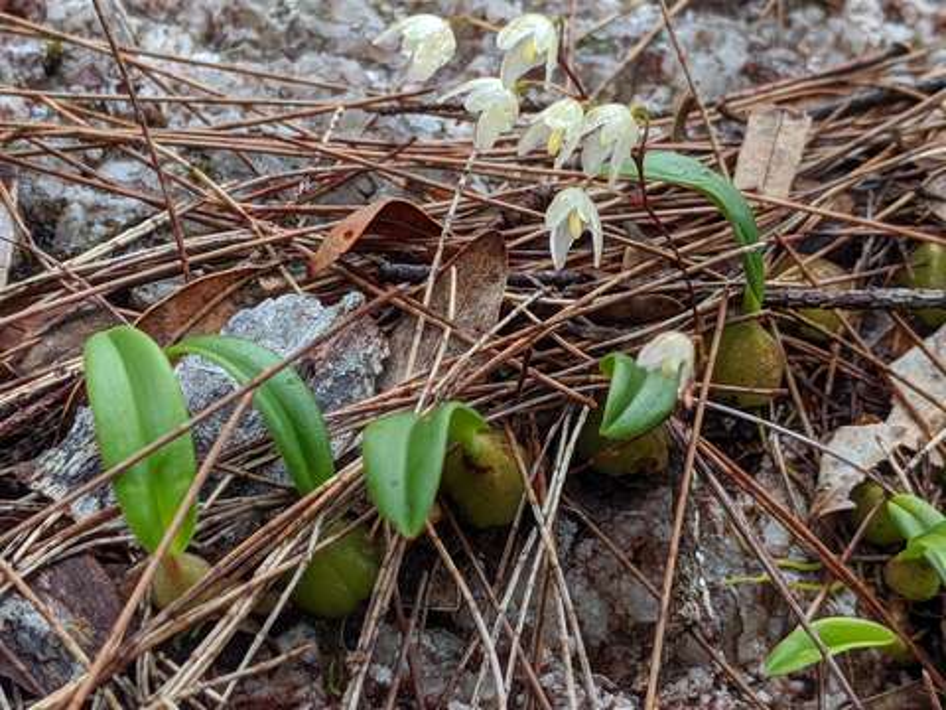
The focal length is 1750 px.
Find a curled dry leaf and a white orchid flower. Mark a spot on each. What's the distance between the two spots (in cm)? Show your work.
Curled dry leaf: pixel (466, 306), depth: about 41.3 cm
White orchid flower: pixel (608, 139), depth: about 37.9 cm
Offset across the image: about 4.7 cm
Depth offset = 41.3 - 37.9 = 3.4 cm
Total distance = sqrt(offset across the image^2 + depth offset^2) = sqrt(4.7^2 + 3.4^2) = 5.8 cm
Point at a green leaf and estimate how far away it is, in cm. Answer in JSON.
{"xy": [138, 425], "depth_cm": 35.0}
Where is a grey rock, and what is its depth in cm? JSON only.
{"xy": [209, 385], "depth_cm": 40.1}
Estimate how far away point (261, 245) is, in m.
0.434
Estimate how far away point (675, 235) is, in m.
0.455
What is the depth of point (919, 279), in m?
0.461
